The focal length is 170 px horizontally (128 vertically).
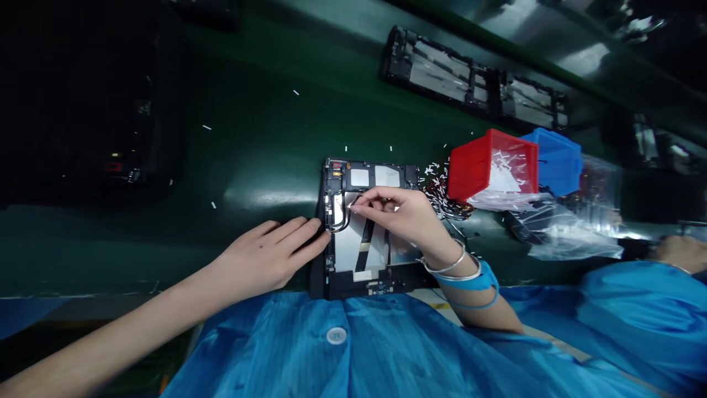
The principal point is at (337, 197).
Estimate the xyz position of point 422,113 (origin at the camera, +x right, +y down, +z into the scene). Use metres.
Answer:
(0.153, -0.201, 0.308)

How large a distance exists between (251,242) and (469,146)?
352mm

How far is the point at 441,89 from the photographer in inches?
12.50

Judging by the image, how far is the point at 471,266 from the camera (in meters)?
0.186

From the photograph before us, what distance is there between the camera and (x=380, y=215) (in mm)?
187

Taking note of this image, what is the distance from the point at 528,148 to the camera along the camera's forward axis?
276 mm

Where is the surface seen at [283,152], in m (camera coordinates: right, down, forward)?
(-0.075, -0.085, 0.242)

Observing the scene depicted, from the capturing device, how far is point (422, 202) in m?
0.179

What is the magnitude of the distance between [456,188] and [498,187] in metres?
0.056

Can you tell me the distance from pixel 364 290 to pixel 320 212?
0.148 metres

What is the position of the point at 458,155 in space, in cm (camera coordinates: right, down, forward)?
(20.8, -9.6, 29.4)

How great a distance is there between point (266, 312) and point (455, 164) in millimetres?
391

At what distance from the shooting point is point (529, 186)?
26.6 centimetres

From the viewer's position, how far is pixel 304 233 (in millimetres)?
171

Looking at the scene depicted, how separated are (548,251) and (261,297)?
19.16 inches

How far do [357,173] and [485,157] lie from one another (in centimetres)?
18.5

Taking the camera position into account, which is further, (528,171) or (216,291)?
(528,171)

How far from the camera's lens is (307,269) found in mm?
221

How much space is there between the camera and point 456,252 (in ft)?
0.587
